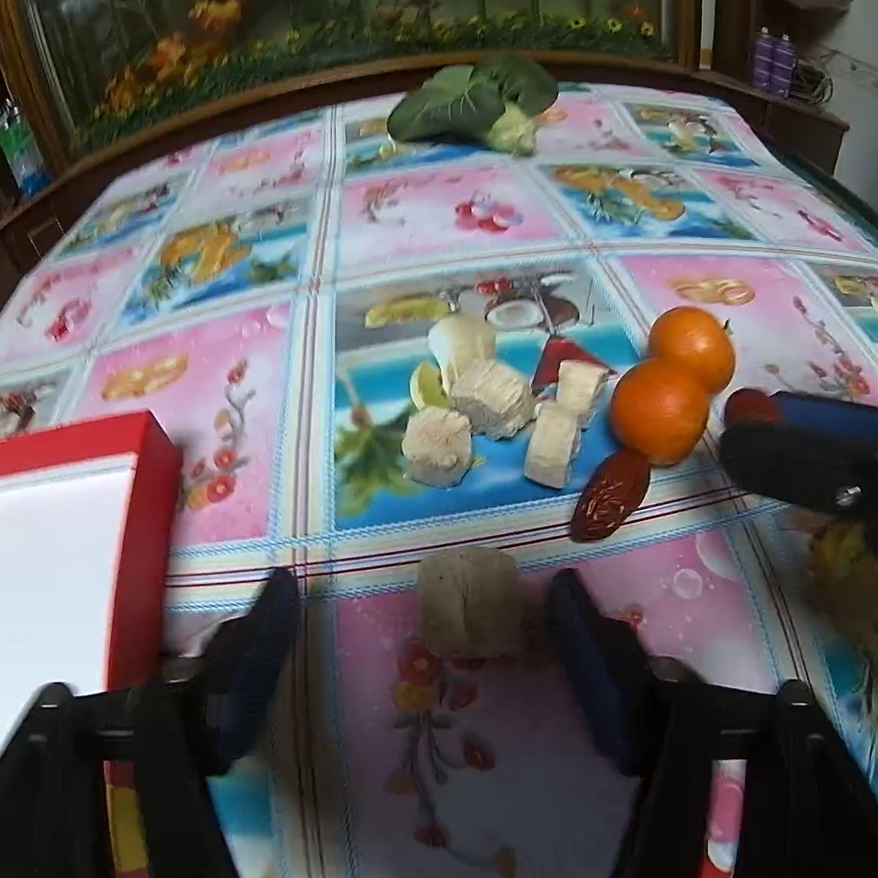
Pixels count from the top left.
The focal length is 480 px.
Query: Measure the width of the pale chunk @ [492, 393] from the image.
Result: 2.4 centimetres
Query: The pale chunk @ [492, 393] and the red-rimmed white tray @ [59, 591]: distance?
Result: 16.4 centimetres
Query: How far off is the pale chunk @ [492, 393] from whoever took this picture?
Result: 13.7 centimetres
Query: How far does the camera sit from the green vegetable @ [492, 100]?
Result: 28.2 centimetres
